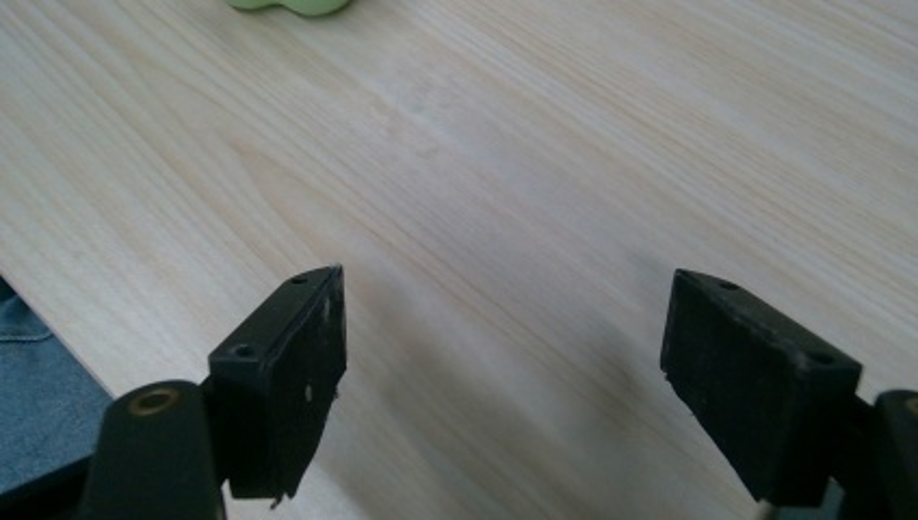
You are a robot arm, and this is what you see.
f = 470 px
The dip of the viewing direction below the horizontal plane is 73 deg.
